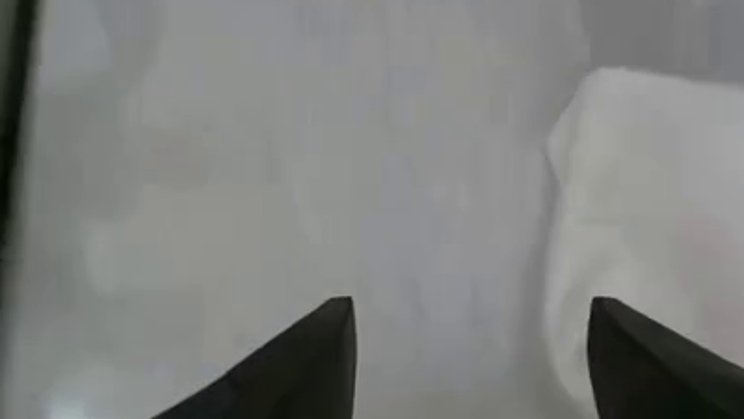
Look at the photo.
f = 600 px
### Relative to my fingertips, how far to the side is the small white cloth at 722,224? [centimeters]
right: 11.3

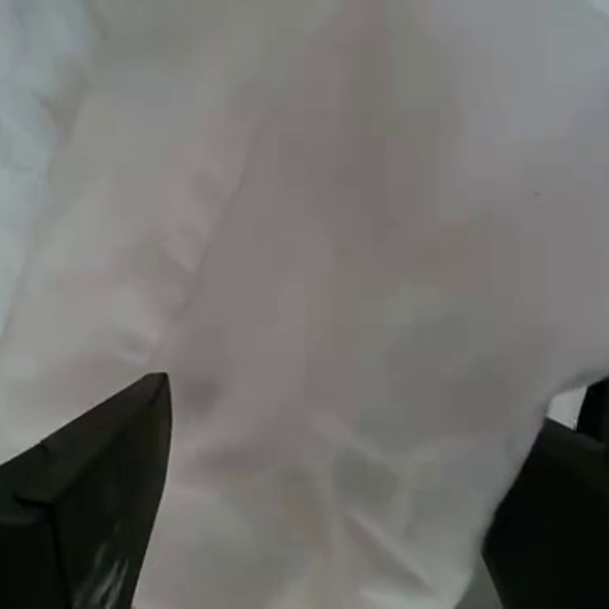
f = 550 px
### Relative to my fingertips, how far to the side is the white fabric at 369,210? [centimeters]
right: 1.3

